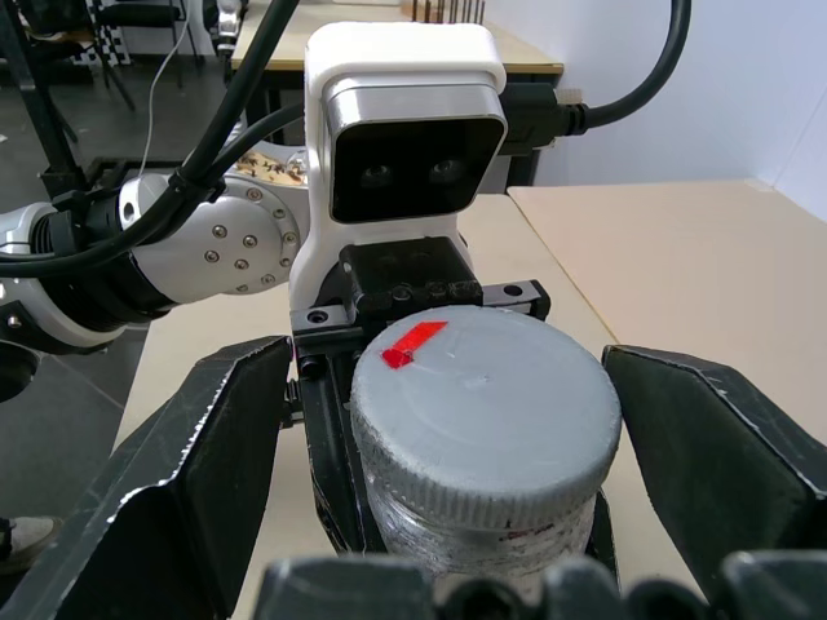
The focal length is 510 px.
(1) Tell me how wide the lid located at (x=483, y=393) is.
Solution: 4.3 centimeters
